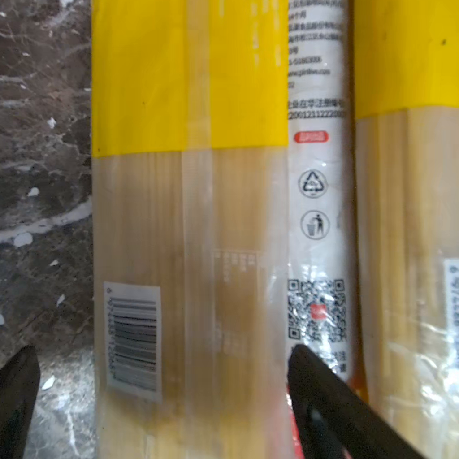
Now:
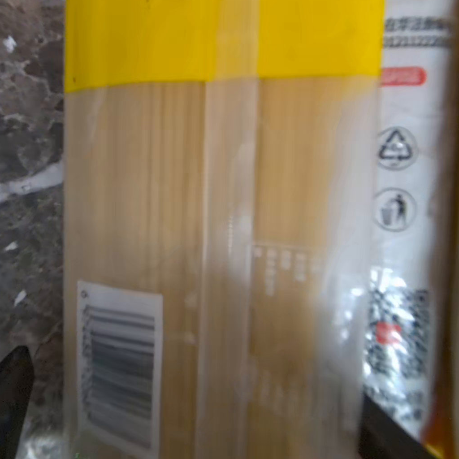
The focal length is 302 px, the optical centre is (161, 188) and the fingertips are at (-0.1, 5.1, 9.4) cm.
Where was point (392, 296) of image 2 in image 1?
[318, 285]
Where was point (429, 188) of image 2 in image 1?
[336, 209]
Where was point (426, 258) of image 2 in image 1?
[339, 257]
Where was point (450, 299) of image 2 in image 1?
[358, 284]
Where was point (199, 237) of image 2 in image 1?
[181, 248]
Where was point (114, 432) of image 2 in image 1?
[131, 383]
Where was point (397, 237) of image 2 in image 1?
[319, 243]
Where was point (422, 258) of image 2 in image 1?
[337, 257]
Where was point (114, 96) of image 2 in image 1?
[125, 161]
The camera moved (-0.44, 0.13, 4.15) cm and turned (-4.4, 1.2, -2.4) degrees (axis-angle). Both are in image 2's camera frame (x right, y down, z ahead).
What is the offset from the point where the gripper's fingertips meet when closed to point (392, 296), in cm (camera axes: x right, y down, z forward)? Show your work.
Same point in image 1: (318, 285)
Lens distortion: small
Corrected for the turn = (318, 285) rotated by (4.4, -1.2, 2.4) degrees = (303, 265)
Parallax in x = 303 - 392 = -89 px
Pixels from centre = 303 - 161 = 142 px
Depth = (focal length × move right - pixels from centre × move ahead) / parallax = (302 × (-0.44) - 142 × 4.15) / (-89) = (-132.88 - 589.3) / (-89) = -722.18 / (-89) = 8.1 cm
Right of the camera ≈ 6.2 cm
Down from the camera ≈ 2.7 cm
From the fingertips = (right, down, depth) - fingertips = (6.2, 2.7, 8.1) - (-0.1, 5.1, 9.4) = (6.3, -2.4, -1.3) cm
Between the fingers? no
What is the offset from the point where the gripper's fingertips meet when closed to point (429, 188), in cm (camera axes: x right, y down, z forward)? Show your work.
Same point in image 1: (336, 209)
Lens distortion: small
Corrected for the turn = (336, 209) rotated by (4.4, -1.2, 2.4) degrees = (327, 193)
Parallax in x = 327 - 429 = -102 px
Pixels from centre = 327 - 161 = 166 px
Depth = (focal length × move right - pixels from centre × move ahead) / parallax = (302 × (-0.44) - 166 × 4.15) / (-102) = (-132.88 - 688.9) / (-102) = -821.78 / (-102) = 8.1 cm
Right of the camera = (x - centre x) × depth / focal length = (429 - 161) × 8.1 / 302 = 7.2 cm
Down from the camera = (y - centre y) × depth / focal length = (188 - 188) × 8.1 / 302 = 0.0 cm
From the fingertips = (right, down, depth) - fingertips = (7.2, 0.0, 8.1) - (-0.1, 5.1, 9.4) = (7.3, -5.1, -1.3) cm
Between the fingers? no
